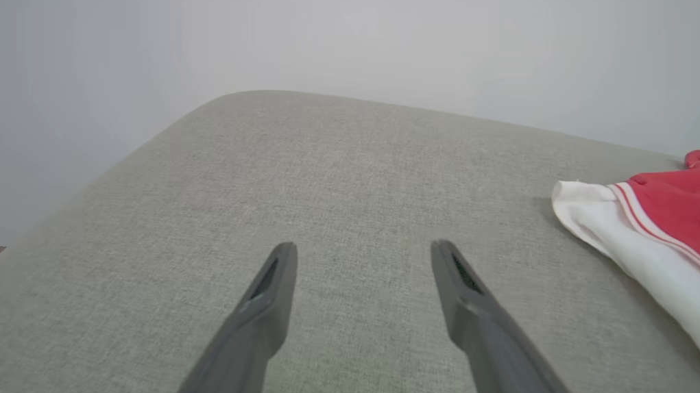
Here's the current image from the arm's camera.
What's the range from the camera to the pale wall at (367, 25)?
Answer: Somewhere near 50.7 centimeters.
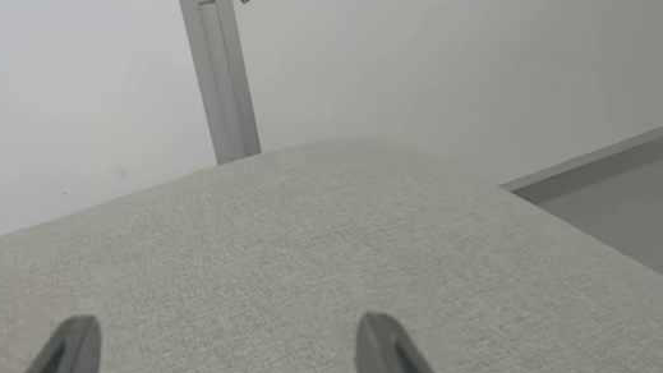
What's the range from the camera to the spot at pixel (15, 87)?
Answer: Somewhere near 55.3 centimeters.
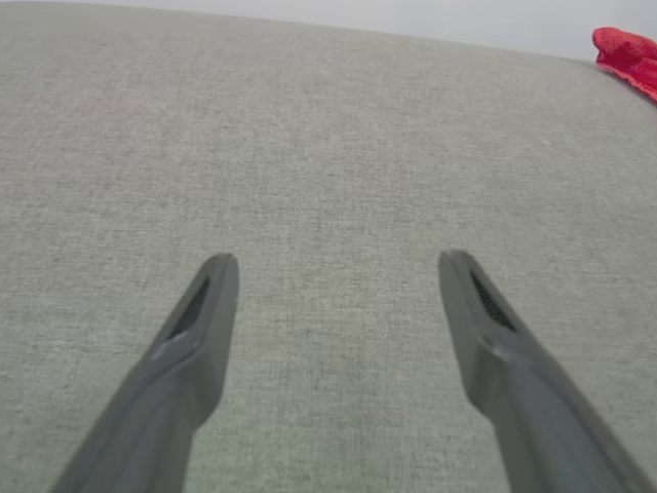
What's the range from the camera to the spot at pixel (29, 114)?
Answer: Somewhere near 26.1 centimeters.
